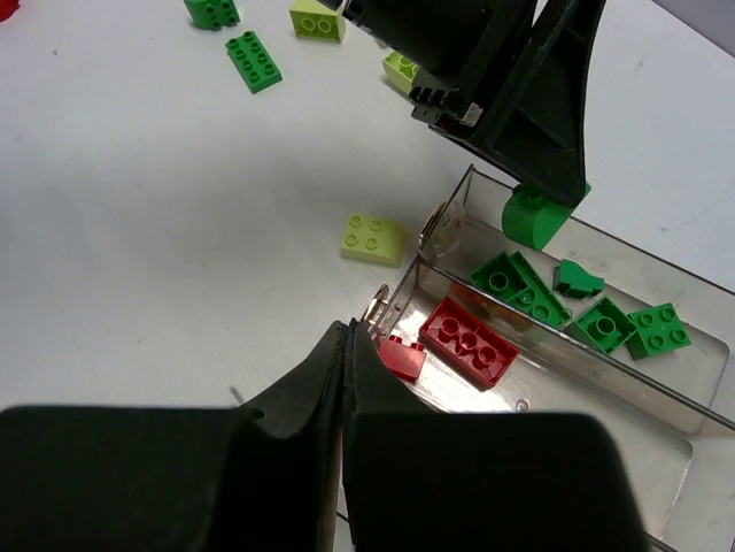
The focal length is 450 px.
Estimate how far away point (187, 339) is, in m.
0.353
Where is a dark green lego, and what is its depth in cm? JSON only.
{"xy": [662, 332], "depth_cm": 31.1}
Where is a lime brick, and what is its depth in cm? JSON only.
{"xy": [373, 238], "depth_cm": 34.8}
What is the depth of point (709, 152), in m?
0.376
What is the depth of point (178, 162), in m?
0.408
